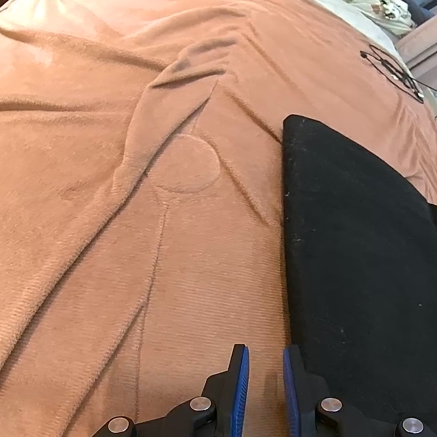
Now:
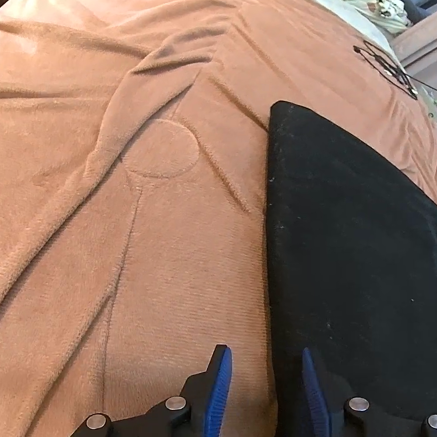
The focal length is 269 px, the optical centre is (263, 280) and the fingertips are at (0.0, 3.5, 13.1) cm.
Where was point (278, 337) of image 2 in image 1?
[297, 341]
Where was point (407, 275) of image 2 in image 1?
[414, 283]
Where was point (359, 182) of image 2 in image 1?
[369, 193]
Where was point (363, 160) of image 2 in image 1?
[370, 170]
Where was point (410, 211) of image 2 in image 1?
[417, 219]
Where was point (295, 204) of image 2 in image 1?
[309, 217]
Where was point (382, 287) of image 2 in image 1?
[390, 295]
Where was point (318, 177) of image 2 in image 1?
[330, 190]
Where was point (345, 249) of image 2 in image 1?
[356, 259]
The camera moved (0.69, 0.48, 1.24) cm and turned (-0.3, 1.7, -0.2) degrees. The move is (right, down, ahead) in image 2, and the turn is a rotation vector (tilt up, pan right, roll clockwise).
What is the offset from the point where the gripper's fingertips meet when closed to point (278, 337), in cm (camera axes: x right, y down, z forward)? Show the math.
In image 1: (297, 341)
Lens distortion: small
Corrected for the turn = (297, 341) rotated by (0.3, -1.7, 0.2) degrees = (289, 339)
Parallax in x = 289 - 278 = 11 px
Pixels from centre = 289 - 263 = 26 px
Depth = (focal length × move right - pixels from centre × move ahead) / parallax = (269 × 0.69 - 26 × 1.24) / 11 = (185.61 - 32.24) / 11 = 153.37 / 11 = 13.9 cm
Right of the camera = (x - centre x) × depth / focal length = (278 - 263) × 13.9 / 269 = 0.8 cm
Down from the camera = (y - centre y) × depth / focal length = (337 - 280) × 13.9 / 269 = 2.9 cm
From the fingertips = (right, down, depth) - fingertips = (0.8, 2.9, 13.9) - (0.0, 3.5, 13.1) = (0.8, -0.6, 0.8) cm
Between the fingers? maybe
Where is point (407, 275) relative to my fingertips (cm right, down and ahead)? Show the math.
In image 1: (414, 283)
Lens distortion: too large to triangulate
Estimated depth ≈ 21.5 cm
Right of the camera ≈ 12.9 cm
Down from the camera ≈ -0.5 cm
From the fingertips = (right, down, depth) - fingertips = (12.9, -0.5, 21.5) - (0.0, 3.5, 13.1) = (12.9, -4.0, 8.4) cm
Between the fingers? no
